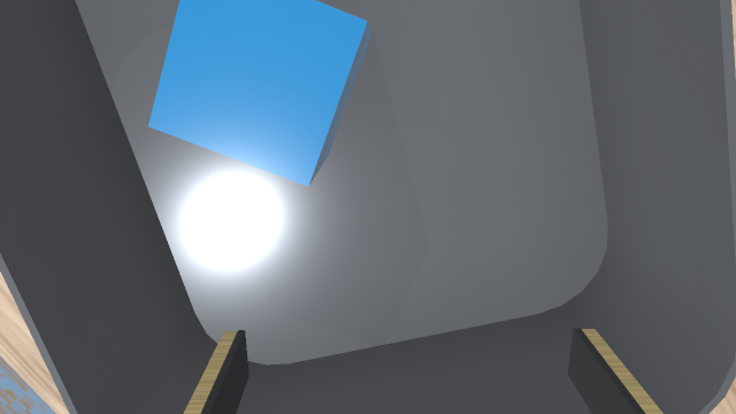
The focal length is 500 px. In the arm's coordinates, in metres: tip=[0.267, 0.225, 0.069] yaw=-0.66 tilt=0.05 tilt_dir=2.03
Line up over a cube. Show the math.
Cube: at (260, 81)
Spot straight below the gripper: (401, 230)
Error right in the picture ≈ -0.041 m
Error up in the picture ≈ 0.062 m
Picture right, in the arm's axes = (cos(yaw), sin(yaw)) = (cos(-0.66), sin(-0.66)) = (0.790, -0.613)
Picture up, in the arm's axes = (-sin(yaw), cos(yaw)) = (0.613, 0.790)
Move = error right × picture right + error up × picture up = -0.041 × (0.790, -0.613) + 0.062 × (0.613, 0.790) = (0.006, 0.074) m
New position = tip + move = (0.267, 0.225) + (0.006, 0.074) = (0.273, 0.299) m
Distance to move = √(0.006² + 0.074²) = 0.074 m
Already lined up (within 0.02 m)? 0.074 ≥ 0.02, so no
